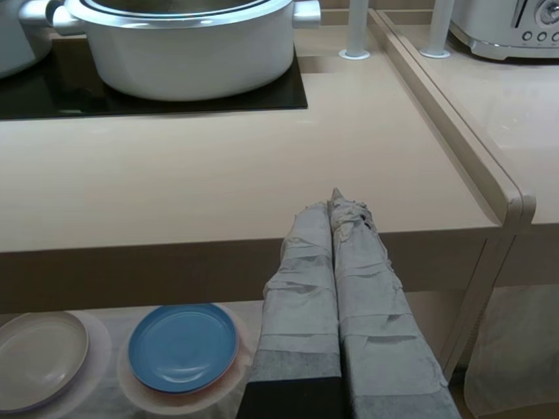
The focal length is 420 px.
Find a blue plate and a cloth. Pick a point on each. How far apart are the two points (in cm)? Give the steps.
Blue plate: at (184, 337), depth ≈ 78.9 cm
Cloth: at (106, 418), depth ≈ 69.4 cm
Gap in the image plane ≈ 15.3 cm
Depth gap = 78.9 − 69.4 = 9.5 cm
Distance = √(gap in the image plane² + depth gap²) = √(15.3² + 9.5²) = 18.0 cm
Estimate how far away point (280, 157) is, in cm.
49.6
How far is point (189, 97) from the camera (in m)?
0.59
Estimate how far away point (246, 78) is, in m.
0.60
